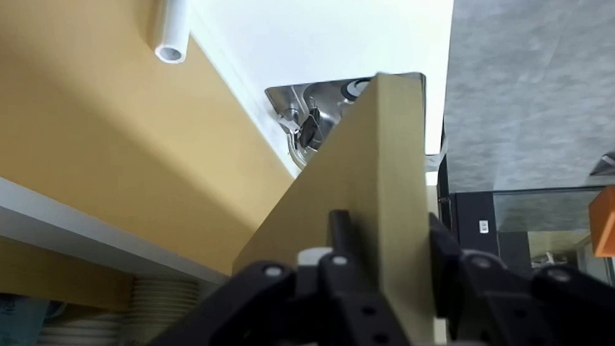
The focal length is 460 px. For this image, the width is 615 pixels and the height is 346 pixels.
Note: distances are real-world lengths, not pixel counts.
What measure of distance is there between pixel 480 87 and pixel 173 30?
110.67 inches

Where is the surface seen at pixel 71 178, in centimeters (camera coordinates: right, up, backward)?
(-36.3, -0.8, -70.3)

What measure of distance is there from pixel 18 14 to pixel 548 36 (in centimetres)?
284.2

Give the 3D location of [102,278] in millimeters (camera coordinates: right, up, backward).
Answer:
(-178, -92, -395)

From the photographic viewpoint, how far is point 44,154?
65.7 centimetres

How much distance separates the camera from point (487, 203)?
17.594 ft

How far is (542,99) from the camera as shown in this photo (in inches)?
135.04

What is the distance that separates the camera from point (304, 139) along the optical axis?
6.156 ft

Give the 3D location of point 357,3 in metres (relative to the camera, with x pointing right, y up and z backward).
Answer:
(0.120, 0.404, -1.121)

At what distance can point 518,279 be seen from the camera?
0.121m

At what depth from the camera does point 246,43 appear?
4.182 feet

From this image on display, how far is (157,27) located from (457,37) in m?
2.243

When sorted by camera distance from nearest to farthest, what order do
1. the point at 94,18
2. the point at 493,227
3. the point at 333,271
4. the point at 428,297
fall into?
the point at 333,271
the point at 428,297
the point at 94,18
the point at 493,227

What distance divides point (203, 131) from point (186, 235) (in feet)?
0.921

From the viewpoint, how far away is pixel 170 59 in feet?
3.128

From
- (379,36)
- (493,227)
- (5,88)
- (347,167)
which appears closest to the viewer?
(347,167)

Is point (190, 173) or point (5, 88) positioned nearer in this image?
point (5, 88)

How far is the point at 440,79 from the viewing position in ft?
4.651

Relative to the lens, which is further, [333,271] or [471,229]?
[471,229]

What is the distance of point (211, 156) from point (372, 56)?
1.745ft

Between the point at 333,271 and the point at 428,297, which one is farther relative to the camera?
the point at 428,297

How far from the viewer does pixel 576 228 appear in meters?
6.541

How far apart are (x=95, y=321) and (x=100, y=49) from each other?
52.9 cm
